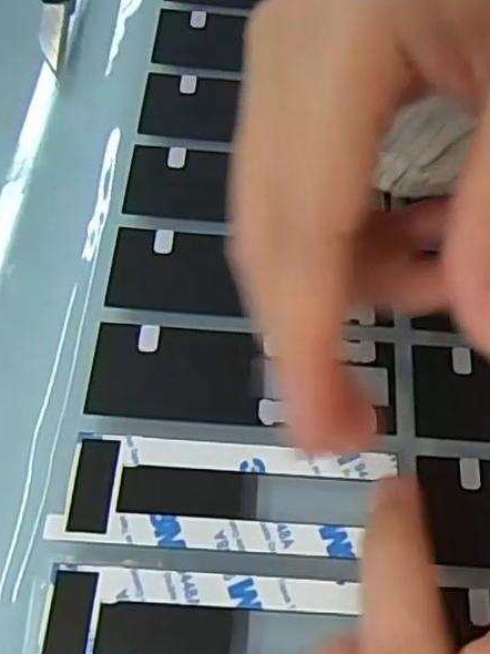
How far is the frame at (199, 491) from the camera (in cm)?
18.5
